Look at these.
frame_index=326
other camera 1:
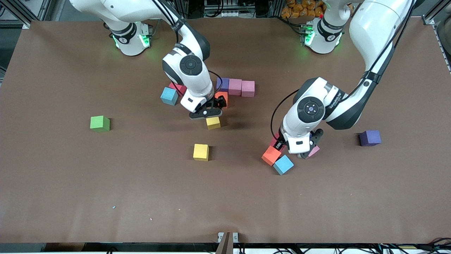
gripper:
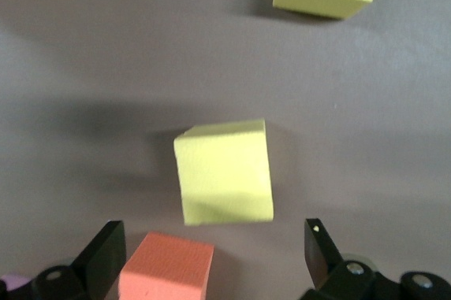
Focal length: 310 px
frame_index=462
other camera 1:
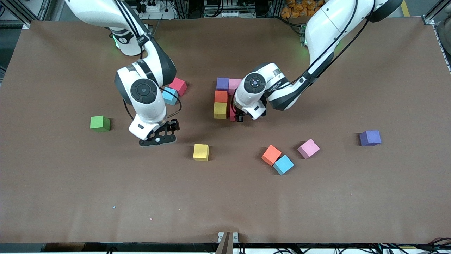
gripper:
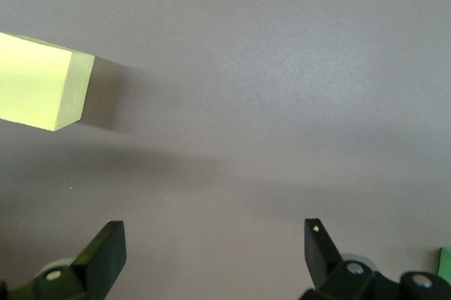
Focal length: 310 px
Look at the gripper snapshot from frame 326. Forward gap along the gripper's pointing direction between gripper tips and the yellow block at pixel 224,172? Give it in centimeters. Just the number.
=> 3.3
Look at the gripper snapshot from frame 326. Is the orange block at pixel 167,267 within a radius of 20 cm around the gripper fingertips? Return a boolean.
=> true
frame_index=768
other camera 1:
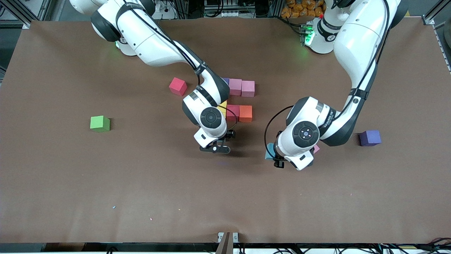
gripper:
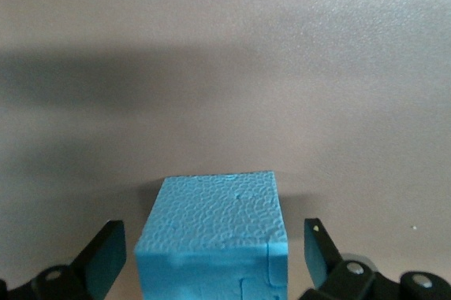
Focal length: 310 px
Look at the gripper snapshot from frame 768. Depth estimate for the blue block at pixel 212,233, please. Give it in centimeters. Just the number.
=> 11.9
